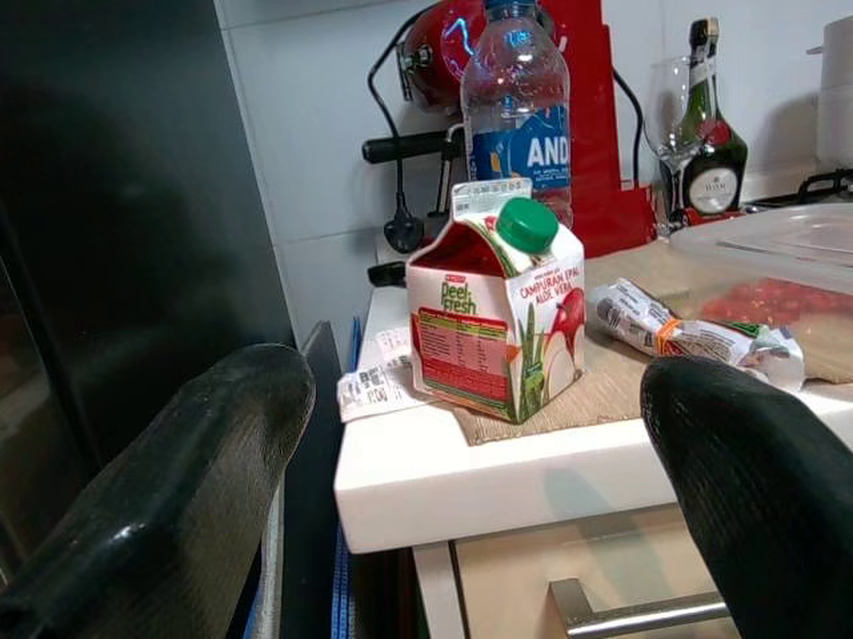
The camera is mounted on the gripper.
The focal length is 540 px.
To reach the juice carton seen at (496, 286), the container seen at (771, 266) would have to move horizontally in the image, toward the left.
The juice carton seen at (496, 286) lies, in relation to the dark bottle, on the left side of it in the image.
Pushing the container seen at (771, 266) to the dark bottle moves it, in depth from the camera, farther
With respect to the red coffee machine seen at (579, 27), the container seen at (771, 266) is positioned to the right in the frame.
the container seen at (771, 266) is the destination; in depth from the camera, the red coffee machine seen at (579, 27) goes closer
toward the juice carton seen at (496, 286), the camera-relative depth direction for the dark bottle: closer
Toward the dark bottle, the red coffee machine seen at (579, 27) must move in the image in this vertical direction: down.
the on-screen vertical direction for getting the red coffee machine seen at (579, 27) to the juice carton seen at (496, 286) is down
